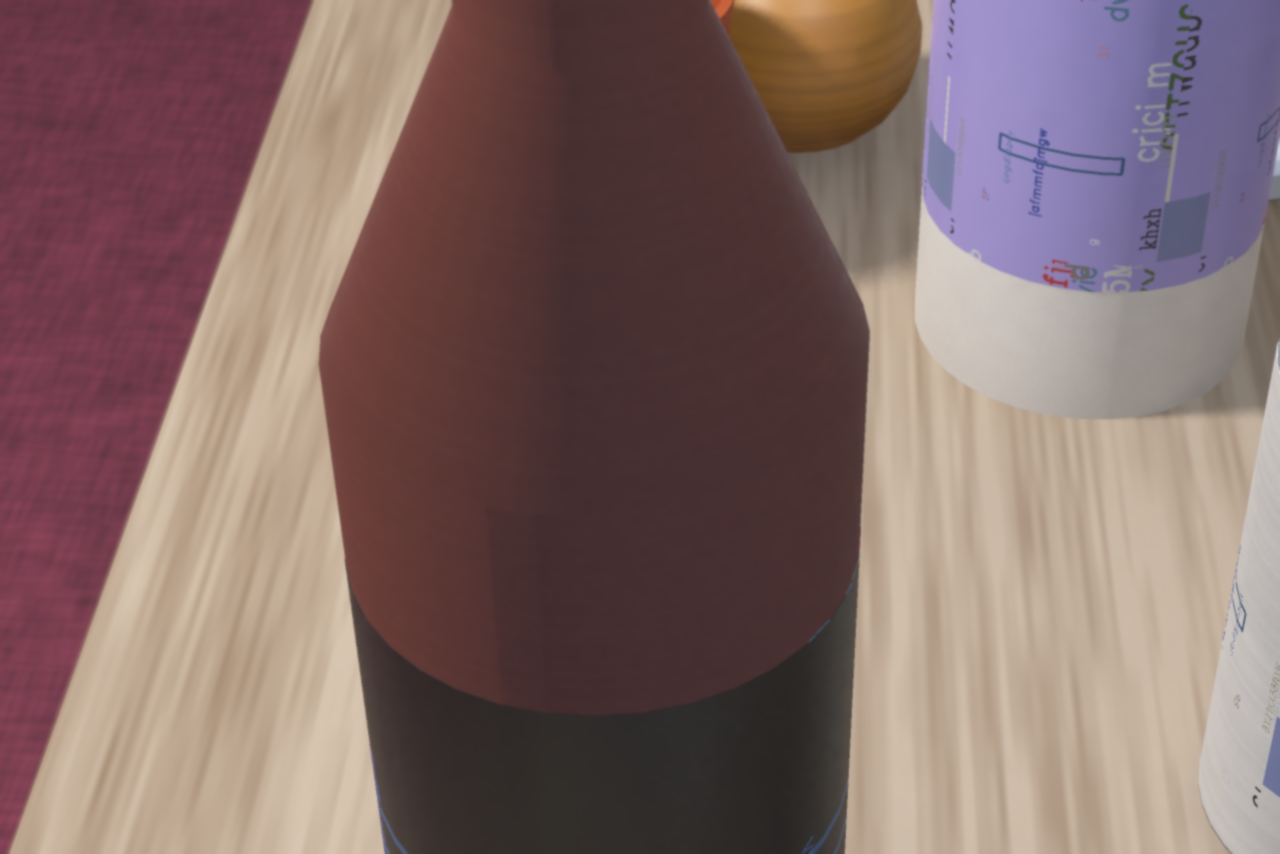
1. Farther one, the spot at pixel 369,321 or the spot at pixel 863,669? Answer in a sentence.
Of the pair the spot at pixel 369,321 and the spot at pixel 863,669, the one farther out is the spot at pixel 863,669.
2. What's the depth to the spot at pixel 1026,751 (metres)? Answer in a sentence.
The camera is separated from the spot at pixel 1026,751 by 0.514m.
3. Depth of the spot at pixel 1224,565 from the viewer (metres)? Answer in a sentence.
From the lens, the spot at pixel 1224,565 is about 0.559m away.
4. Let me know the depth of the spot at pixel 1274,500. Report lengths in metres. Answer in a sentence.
The spot at pixel 1274,500 appears at a camera distance of 0.434m.
